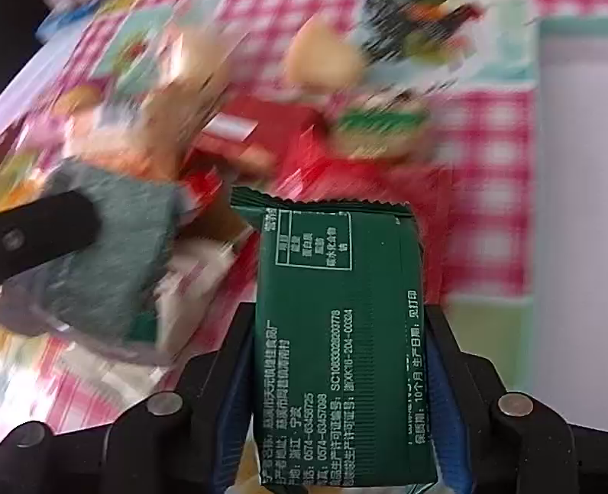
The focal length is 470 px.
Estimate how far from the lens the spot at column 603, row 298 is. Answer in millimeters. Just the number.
153
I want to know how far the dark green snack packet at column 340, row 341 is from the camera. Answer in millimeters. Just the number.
101
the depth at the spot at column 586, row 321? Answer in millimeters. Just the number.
152
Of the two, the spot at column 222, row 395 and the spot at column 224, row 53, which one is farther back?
spot at column 224, row 53
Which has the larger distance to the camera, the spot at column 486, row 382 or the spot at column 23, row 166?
spot at column 23, row 166
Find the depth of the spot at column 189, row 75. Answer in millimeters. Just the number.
272
